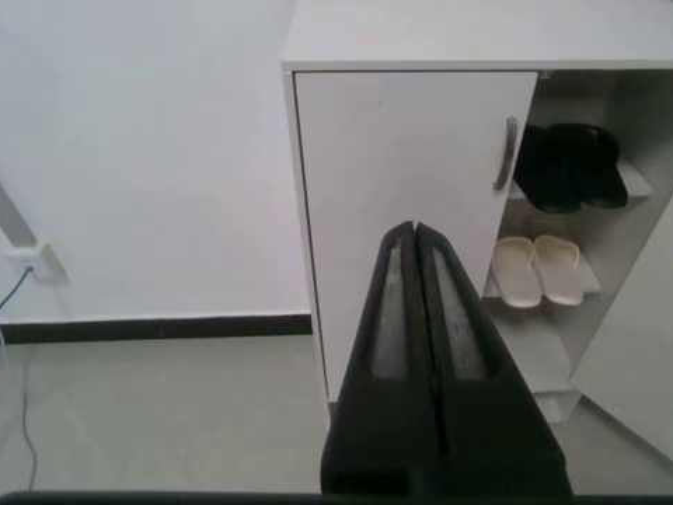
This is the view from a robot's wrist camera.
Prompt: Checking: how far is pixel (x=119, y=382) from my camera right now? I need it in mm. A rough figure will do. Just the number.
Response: 1160

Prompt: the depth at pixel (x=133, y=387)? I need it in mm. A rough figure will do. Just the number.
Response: 1146

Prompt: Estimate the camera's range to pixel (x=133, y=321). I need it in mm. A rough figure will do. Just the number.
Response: 1188

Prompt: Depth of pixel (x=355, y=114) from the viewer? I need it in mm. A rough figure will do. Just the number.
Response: 497

